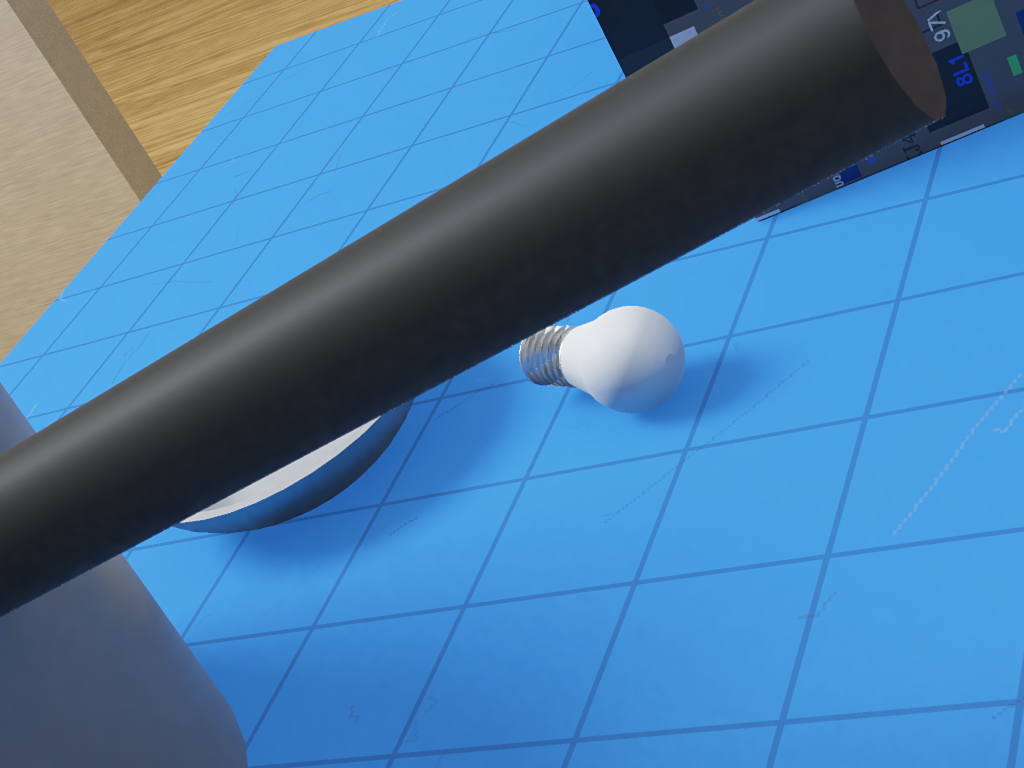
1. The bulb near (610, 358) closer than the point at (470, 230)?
No
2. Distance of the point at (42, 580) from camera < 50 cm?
Yes
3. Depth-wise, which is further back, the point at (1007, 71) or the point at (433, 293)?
The point at (1007, 71)
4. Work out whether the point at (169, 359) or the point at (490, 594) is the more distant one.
The point at (490, 594)
